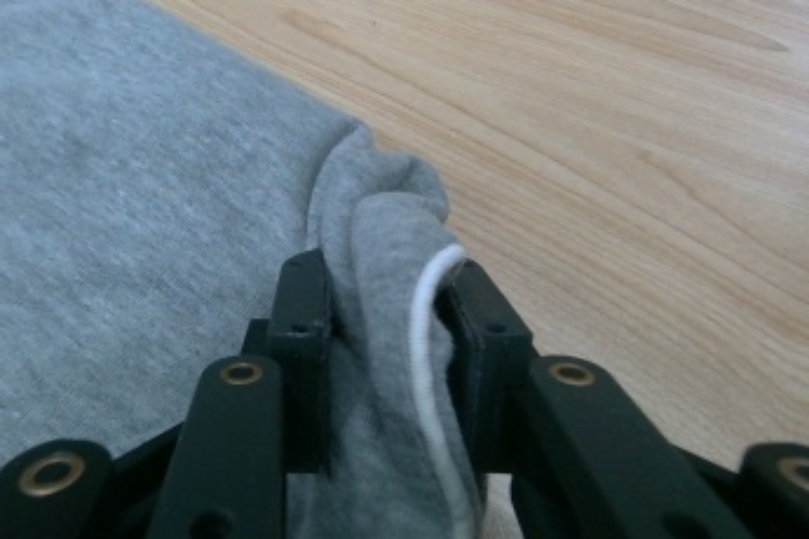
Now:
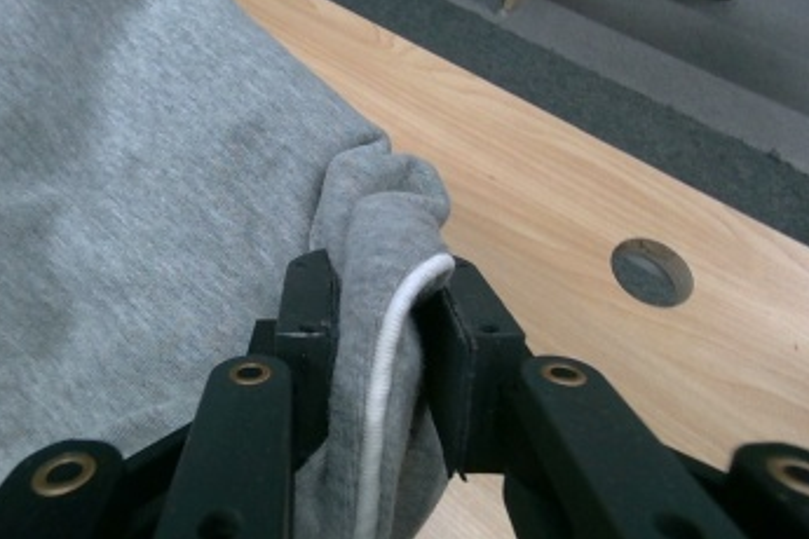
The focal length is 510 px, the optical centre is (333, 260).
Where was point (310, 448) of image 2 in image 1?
moved
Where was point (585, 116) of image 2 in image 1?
out of view
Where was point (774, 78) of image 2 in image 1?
out of view
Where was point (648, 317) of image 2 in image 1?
out of view
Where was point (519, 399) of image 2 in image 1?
on the gripper
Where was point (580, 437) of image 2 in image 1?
on the gripper
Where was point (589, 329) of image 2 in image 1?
out of view
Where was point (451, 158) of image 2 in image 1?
out of view
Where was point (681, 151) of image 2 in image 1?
out of view
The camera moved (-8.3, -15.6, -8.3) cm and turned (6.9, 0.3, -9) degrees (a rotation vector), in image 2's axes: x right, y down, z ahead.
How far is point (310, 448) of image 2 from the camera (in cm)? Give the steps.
Same point in image 1: it moved, so can't triangulate
Depth by eye ≈ 7.9 cm
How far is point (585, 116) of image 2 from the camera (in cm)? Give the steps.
Same point in image 1: out of view, so can't triangulate
Depth by eye ≈ 121.9 cm
